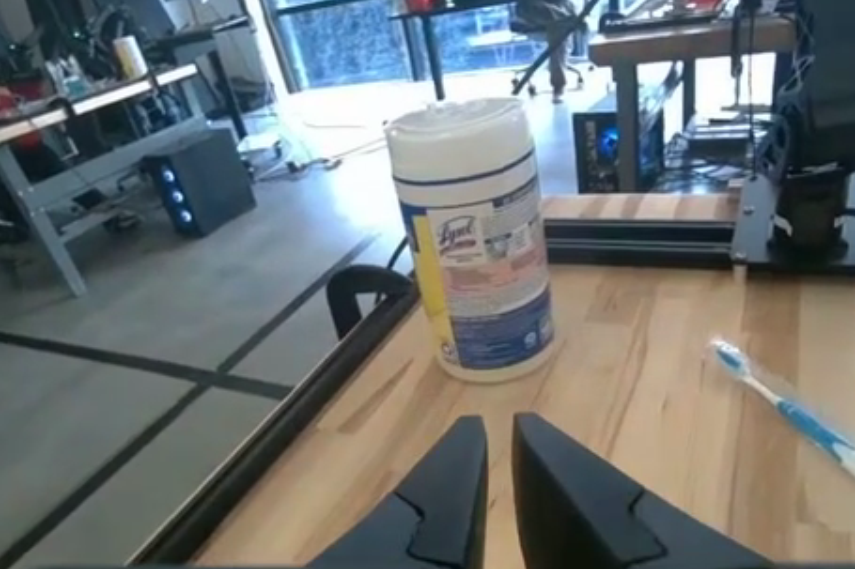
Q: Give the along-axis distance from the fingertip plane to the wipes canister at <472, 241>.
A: approximately 33.3 centimetres
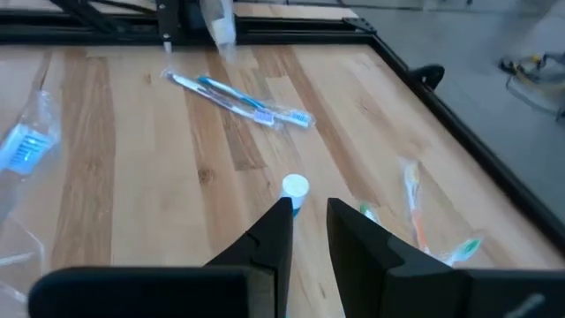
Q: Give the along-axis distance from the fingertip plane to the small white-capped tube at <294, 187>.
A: approximately 11.4 centimetres
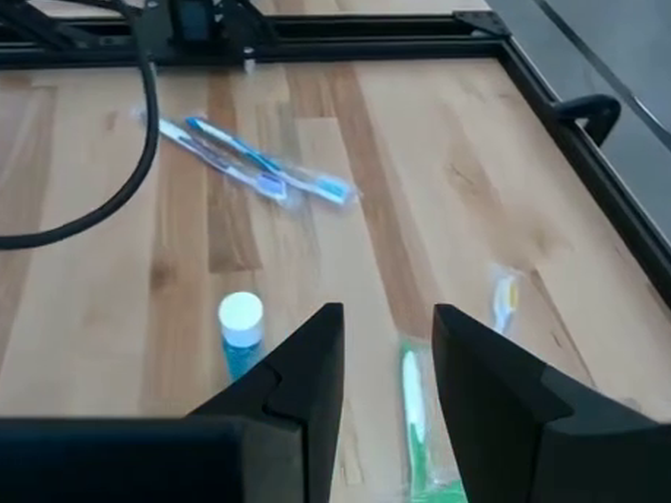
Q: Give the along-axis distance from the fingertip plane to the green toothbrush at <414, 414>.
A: approximately 14.7 centimetres
